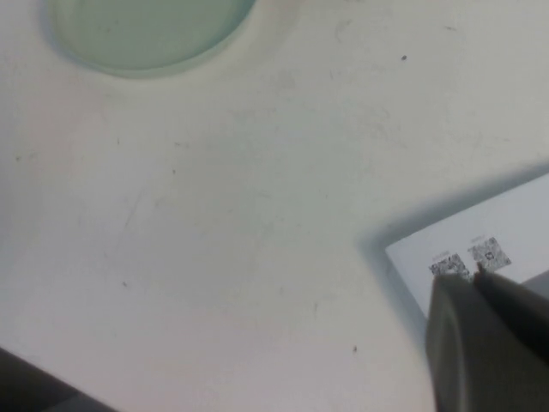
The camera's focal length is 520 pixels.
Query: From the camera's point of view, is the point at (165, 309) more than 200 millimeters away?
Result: Yep
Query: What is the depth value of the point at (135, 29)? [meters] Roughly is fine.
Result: Approximately 0.46 meters
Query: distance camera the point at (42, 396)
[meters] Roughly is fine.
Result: Approximately 0.34 meters
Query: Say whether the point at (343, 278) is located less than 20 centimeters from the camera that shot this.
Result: Nope
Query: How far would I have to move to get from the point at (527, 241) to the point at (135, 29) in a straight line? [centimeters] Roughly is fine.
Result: Approximately 36 centimeters
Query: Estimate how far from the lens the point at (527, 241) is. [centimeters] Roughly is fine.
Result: Approximately 33 centimeters
